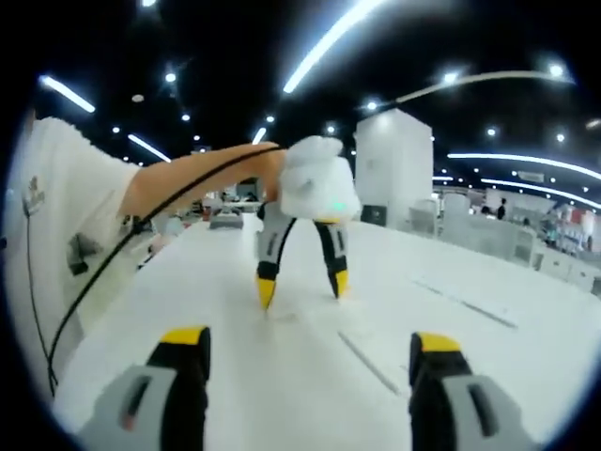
Prompt: What's the camera's distance to the spot at 322,93 (metres)?
Response: 2.51 m

Prompt: How much is the distance from the spot at 383,152 to the spot at 259,138 (metres)?
Response: 3.08 m

Prompt: Who is nearer to the camera, the spot at 249,126 or the spot at 300,170?
Response: the spot at 300,170

